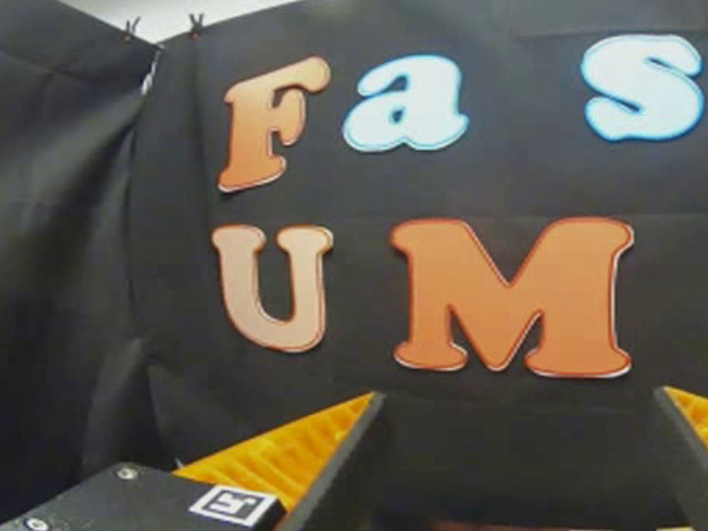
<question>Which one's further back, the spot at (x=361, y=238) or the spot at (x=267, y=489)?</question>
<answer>The spot at (x=361, y=238)</answer>
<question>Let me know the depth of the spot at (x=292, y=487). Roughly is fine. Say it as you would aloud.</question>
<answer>One hundred five millimetres</answer>
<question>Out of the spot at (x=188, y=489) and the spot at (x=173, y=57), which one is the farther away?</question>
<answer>The spot at (x=173, y=57)</answer>
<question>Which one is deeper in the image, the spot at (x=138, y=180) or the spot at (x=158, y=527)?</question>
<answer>The spot at (x=138, y=180)</answer>
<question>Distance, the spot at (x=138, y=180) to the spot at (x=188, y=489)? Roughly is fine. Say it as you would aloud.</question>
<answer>One thousand three hundred eleven millimetres</answer>
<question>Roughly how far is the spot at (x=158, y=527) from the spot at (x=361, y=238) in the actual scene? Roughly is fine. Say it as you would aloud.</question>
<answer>Nine hundred millimetres</answer>
